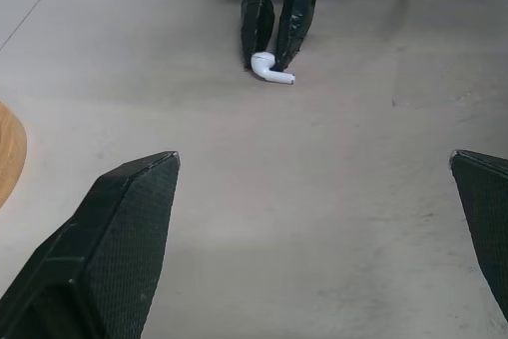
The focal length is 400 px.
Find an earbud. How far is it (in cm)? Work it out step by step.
Position in the image: (262, 68)
Edge pixels: (254, 54), (282, 83)
Apparent size = √((282 − 254)² + (83 − 54)²) = 40 px
True size ≈ 2.6 cm
Distance from the camera = focal length × true size ÷ apparent size = 400 × 2.6 ÷ 40 = 26.0 cm
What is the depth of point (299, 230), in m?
0.194
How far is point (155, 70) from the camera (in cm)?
28.1
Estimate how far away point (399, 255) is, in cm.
18.0
